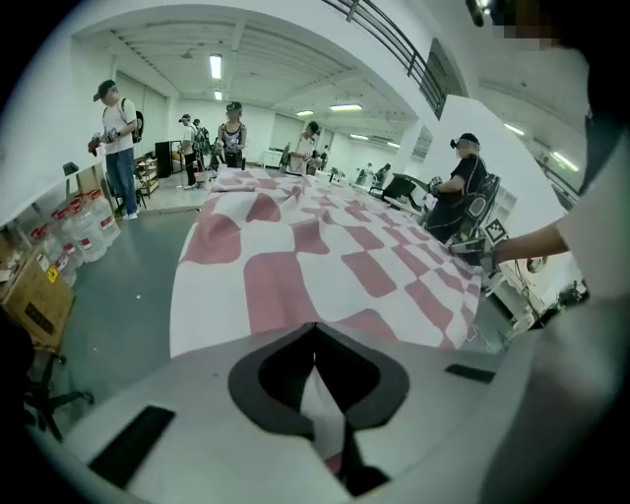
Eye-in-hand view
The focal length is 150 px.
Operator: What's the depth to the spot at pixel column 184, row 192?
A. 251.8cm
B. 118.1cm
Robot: A
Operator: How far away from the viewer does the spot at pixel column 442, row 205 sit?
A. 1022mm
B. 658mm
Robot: A
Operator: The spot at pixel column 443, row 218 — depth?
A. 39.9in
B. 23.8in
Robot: A
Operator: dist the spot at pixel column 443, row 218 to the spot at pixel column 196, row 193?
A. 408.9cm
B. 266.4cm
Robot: A
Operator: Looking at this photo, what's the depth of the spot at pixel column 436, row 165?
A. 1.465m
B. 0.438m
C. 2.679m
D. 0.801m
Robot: C
